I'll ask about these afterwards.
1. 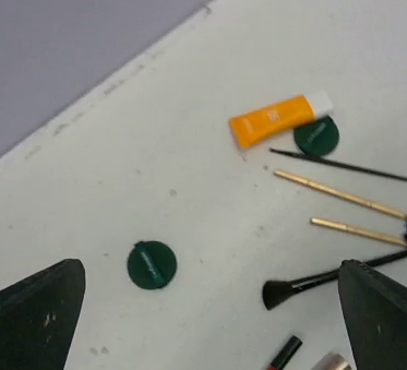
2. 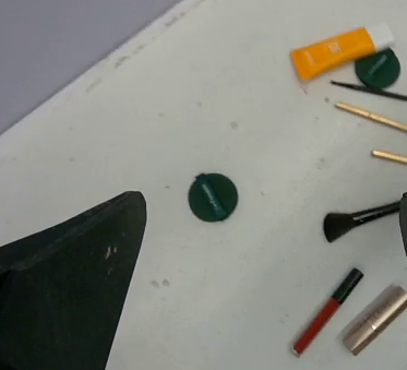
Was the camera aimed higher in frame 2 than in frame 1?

No.

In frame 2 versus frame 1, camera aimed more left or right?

Left.

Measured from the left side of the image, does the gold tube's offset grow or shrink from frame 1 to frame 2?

Grow.

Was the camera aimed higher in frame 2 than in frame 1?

No.

